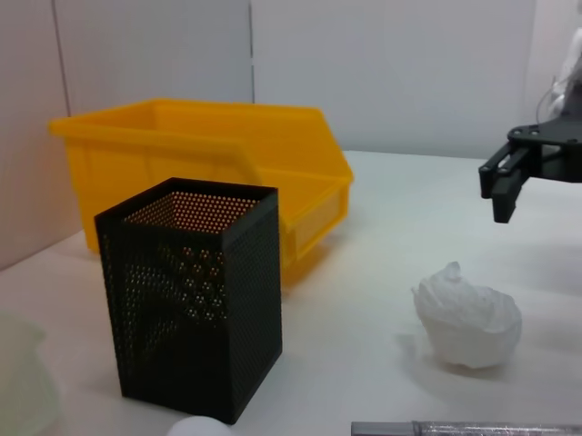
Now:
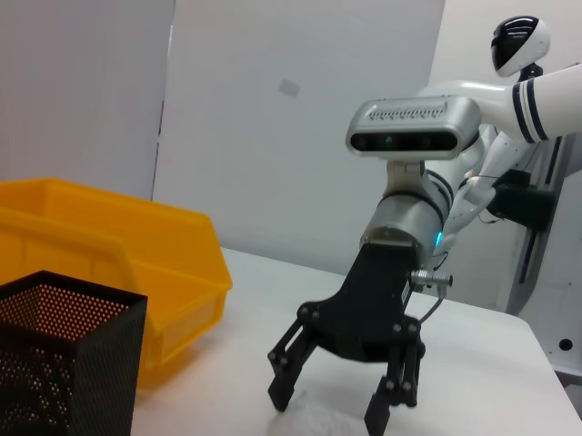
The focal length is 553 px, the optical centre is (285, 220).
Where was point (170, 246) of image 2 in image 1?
[284, 147]
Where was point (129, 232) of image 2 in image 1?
[242, 140]
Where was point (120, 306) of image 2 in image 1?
[252, 202]
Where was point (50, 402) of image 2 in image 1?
[205, 297]
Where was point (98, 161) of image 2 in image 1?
[197, 77]
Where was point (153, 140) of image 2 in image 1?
[245, 48]
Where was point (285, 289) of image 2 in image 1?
[405, 180]
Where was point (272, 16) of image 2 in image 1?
out of view
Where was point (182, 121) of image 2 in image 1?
[271, 22]
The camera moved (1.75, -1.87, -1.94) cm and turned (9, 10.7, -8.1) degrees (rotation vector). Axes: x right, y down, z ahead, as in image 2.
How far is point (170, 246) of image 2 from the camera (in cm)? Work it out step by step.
Same point in image 1: (284, 147)
Lens distortion: small
With the camera's turn undone = (284, 147) rotated by (-9, -10.7, 8.1) degrees = (184, 227)
Disparity in y = 227 - 246 = -19 px
Pixels from centre = 227 - 220 = 7 px
Depth = (focal length · move down - pixels from centre · move ahead) / disparity = (553 · (-1.87) - 7 · (-1.94)) / (-19) = (-1034.11 - (-13.58)) / (-19) = -1020.53 / (-19) = 53.7 cm
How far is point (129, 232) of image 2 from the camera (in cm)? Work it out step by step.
Same point in image 1: (242, 140)
Lens distortion: small
With the camera's turn undone = (242, 140) rotated by (-9, -10.7, 8.1) degrees = (142, 213)
Disparity in y = 213 - 232 = -19 px
Pixels from centre = 213 - 220 = -7 px
Depth = (focal length · move down - pixels from centre · move ahead) / disparity = (553 · (-1.87) - (-7) · (-1.94)) / (-19) = (-1034.11 - 13.58) / (-19) = -1047.69 / (-19) = 55.1 cm
